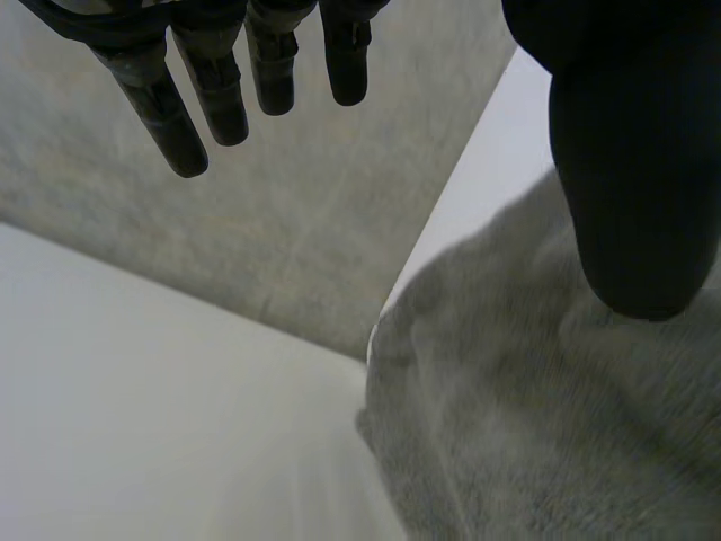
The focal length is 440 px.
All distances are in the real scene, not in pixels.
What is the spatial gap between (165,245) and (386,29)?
0.343 m

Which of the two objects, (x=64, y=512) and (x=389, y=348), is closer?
(x=64, y=512)

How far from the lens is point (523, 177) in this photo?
38.3cm

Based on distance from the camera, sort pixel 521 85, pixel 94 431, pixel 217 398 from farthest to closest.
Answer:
pixel 521 85 > pixel 217 398 > pixel 94 431

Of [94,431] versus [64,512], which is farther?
[94,431]

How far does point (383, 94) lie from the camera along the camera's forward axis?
0.502 metres

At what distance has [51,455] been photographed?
0.802ft

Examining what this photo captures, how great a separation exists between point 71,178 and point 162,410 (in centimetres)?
29.1

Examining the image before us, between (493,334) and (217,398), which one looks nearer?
(493,334)

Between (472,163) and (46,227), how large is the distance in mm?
464

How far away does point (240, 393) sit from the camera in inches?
14.90

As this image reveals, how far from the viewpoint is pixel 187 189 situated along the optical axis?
48.4 centimetres

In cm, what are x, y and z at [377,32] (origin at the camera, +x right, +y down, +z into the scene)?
(1.8, -26.6, 48.3)

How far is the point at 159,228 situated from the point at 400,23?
13.79 inches

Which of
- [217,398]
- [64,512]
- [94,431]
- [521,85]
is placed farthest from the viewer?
[521,85]

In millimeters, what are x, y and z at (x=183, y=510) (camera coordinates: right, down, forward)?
(-101, 133, 248)

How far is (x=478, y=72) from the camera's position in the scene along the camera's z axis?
0.518 meters

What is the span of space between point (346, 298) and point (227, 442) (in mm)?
269

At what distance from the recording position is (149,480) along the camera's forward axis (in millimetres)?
256

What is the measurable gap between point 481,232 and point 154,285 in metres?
0.364

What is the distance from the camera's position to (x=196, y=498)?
25.9 cm

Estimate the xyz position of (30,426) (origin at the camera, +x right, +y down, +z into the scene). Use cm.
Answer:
(-19.3, 8.9, 25.6)

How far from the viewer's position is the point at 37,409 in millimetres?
269
